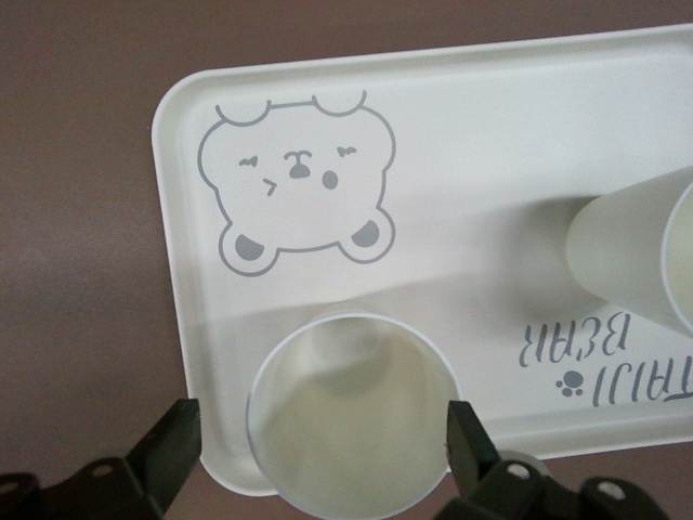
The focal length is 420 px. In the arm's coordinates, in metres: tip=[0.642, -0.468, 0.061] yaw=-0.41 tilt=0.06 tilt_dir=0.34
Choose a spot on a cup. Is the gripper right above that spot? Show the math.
Cup: pixel (350, 395)
Spot straight below the gripper: (325, 375)
Error right in the picture ≈ 0.012 m
Error up in the picture ≈ -0.011 m
Picture right, in the arm's axes = (cos(yaw), sin(yaw)) = (cos(-0.41), sin(-0.41)) = (0.917, -0.399)
Picture up, in the arm's axes = (-sin(yaw), cos(yaw)) = (0.399, 0.917)
Move = error right × picture right + error up × picture up = 0.012 × (0.917, -0.399) + (-0.011) × (0.399, 0.917) = (0.007, -0.015) m
Target = tip + move = (0.642, -0.468) + (0.007, -0.015) = (0.649, -0.483) m
Length of the move = √(0.007² + (-0.015)²) = 0.017 m
Lined up (within 0.02 m)? 0.017 < 0.02, so yes
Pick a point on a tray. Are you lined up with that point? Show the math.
Tray: pixel (409, 186)
Spot straight below the gripper: (325, 375)
Error right in the picture ≈ 0.047 m
Error up in the picture ≈ 0.100 m
Picture right, in the arm's axes = (cos(yaw), sin(yaw)) = (cos(-0.41), sin(-0.41)) = (0.917, -0.399)
Picture up, in the arm's axes = (-sin(yaw), cos(yaw)) = (0.399, 0.917)
Move = error right × picture right + error up × picture up = 0.047 × (0.917, -0.399) + 0.100 × (0.399, 0.917) = (0.083, 0.073) m
Target = tip + move = (0.642, -0.468) + (0.083, 0.073) = (0.725, -0.395) m
Length of the move = √(0.083² + 0.073²) = 0.111 m
Lined up (within 0.02 m)? 0.111 ≥ 0.02, so no
